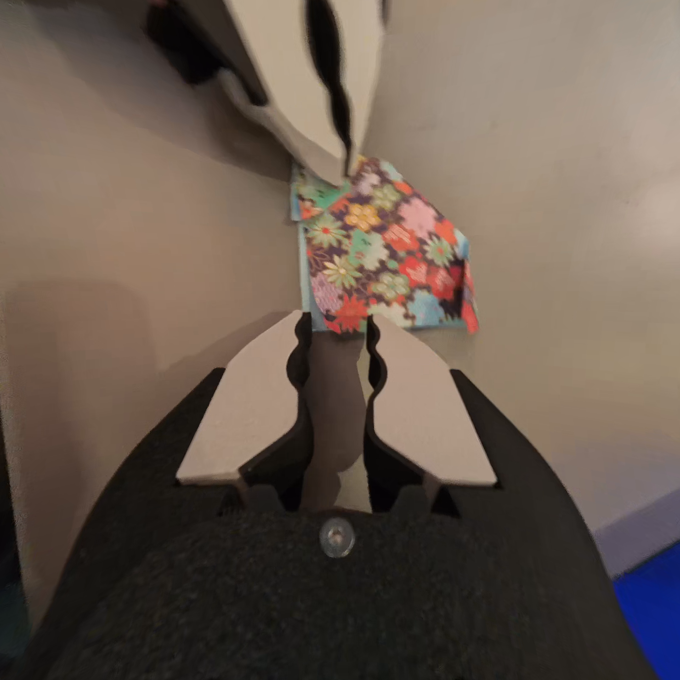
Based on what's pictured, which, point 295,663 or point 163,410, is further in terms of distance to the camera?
point 163,410

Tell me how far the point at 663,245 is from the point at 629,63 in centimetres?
15.5

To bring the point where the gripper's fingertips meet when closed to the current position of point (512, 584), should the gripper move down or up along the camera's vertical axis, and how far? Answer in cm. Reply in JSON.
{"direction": "down", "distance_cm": 4.9}

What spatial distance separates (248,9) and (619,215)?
268mm

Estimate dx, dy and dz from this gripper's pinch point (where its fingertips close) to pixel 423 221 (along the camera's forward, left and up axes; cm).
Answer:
(2.6, -5.0, 6.0)

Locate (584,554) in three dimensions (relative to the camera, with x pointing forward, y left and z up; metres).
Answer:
(0.051, -0.044, -0.038)

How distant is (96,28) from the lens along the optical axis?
13.6 cm

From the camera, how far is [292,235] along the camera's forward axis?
150 mm

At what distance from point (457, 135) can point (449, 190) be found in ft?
0.129

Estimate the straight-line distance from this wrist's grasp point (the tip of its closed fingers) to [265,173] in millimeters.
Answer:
86

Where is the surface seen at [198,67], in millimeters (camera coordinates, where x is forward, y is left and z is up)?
(130, 64, 124)

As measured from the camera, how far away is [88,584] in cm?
4.6

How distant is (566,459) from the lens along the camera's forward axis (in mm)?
178

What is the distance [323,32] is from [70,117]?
0.390ft

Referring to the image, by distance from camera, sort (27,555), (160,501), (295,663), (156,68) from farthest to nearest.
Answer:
1. (156,68)
2. (27,555)
3. (160,501)
4. (295,663)

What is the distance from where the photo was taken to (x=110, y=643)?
3.8cm

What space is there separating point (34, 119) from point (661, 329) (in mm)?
393

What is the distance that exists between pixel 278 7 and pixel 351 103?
0.135 ft

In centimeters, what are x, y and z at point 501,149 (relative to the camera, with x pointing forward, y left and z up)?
(19.2, -10.9, 12.8)

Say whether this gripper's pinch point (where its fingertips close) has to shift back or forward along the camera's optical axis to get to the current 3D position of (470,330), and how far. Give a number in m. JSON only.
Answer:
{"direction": "forward", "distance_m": 0.024}

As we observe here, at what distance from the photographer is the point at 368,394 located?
0.151 metres

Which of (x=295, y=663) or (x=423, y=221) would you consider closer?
(x=295, y=663)

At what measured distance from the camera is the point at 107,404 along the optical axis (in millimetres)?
122

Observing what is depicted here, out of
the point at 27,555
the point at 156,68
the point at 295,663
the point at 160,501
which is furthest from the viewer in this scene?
the point at 156,68

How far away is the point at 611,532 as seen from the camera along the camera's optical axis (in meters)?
0.181

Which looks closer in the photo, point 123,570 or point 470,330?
point 123,570

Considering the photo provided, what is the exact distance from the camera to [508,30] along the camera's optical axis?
204 millimetres
